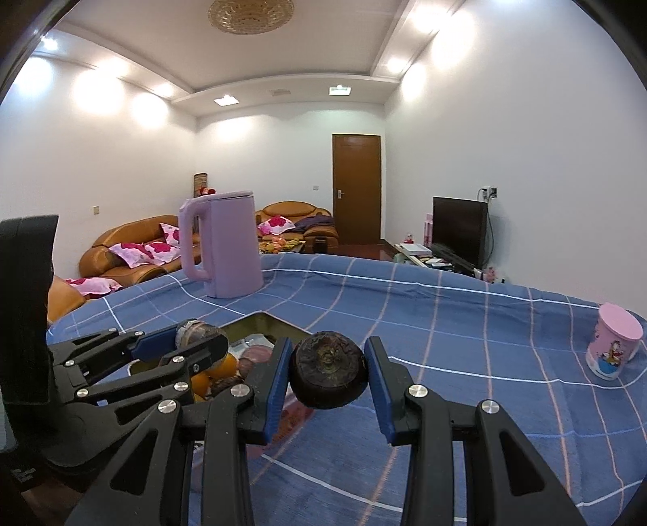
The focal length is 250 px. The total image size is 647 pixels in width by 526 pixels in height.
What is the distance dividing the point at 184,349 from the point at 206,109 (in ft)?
16.50

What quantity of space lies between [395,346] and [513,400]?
0.17 meters

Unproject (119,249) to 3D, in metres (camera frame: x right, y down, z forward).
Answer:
(-1.954, -0.272, 1.737)

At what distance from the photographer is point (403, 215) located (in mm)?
3387

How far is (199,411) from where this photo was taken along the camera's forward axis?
0.07 meters

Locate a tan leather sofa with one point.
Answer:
[103, 259]

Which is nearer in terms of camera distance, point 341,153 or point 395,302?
point 395,302

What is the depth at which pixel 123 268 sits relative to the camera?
1.70 metres

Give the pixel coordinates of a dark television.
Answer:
[459,228]

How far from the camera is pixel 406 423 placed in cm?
6.3

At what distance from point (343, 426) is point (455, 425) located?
167mm

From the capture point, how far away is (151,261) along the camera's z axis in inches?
76.93

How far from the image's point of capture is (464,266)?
1.52 m

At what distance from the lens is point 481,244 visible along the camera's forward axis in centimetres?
136.5

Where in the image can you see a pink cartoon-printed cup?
(614, 347)

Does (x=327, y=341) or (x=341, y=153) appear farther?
(x=341, y=153)

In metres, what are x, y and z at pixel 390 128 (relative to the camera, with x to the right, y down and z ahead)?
(1.077, -2.522, 3.533)

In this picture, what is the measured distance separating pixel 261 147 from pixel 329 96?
1.53 metres

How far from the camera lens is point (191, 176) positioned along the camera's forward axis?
3820mm

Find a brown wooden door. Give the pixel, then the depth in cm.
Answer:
(356, 187), 420.4 cm

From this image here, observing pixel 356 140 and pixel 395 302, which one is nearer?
pixel 395 302
